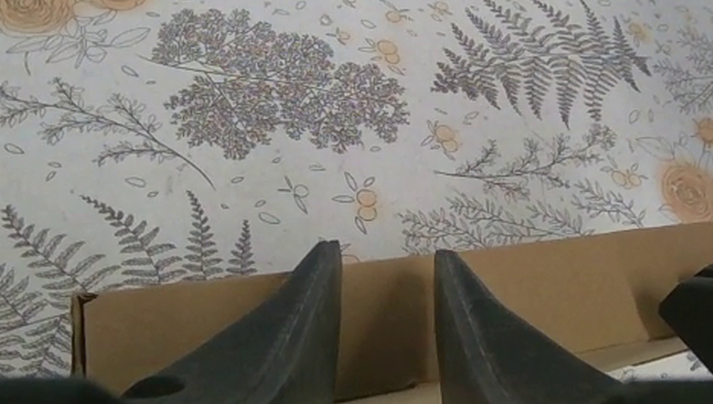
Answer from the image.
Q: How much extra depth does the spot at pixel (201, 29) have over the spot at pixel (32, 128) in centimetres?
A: About 4.5 centimeters.
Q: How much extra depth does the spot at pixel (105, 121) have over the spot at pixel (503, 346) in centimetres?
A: About 21.2 centimeters.
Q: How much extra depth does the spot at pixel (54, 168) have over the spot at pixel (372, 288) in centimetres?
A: About 13.0 centimeters.
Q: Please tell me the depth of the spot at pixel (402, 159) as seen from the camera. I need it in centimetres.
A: About 33.2 centimeters.
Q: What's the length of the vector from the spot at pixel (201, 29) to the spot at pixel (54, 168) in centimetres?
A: About 10.3 centimeters.
